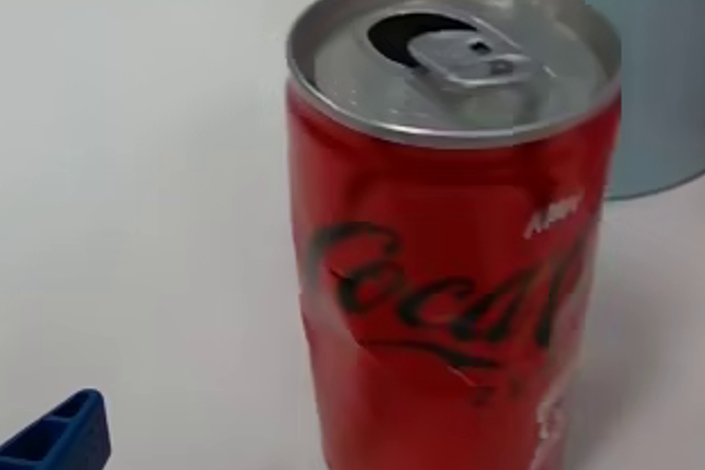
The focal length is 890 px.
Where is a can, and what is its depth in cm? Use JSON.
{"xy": [450, 177], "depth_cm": 12.0}
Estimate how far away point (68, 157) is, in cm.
28.0
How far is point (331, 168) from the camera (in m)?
0.127
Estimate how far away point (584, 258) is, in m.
0.144
